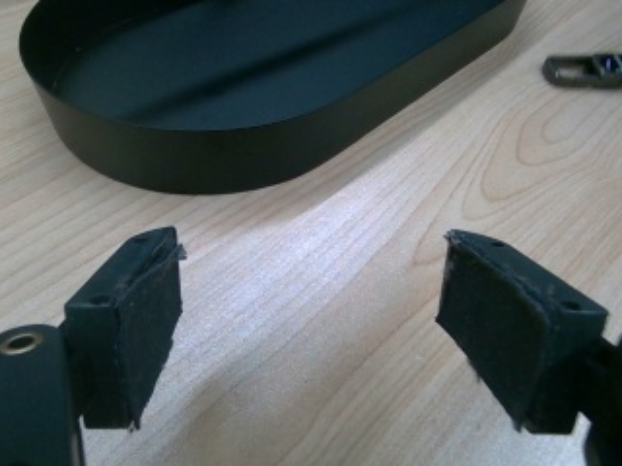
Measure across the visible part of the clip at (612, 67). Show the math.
Real span: about 1.8 cm
Edges: (612, 53), (613, 88)
Apparent span = sqrt((613 - 612)^2 + (88 - 53)^2) = 35 px
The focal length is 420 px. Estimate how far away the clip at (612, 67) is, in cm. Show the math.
Depth = focal length * real span / apparent span = 420 * 1.8 / 35 = 21.6 cm
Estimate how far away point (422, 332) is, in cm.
12.8
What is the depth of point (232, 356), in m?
0.121
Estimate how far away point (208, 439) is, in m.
0.107
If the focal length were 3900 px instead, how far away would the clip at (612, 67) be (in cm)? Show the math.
Depth = focal length * real span / apparent span = 3900 * 1.8 / 35 = 200.6 cm
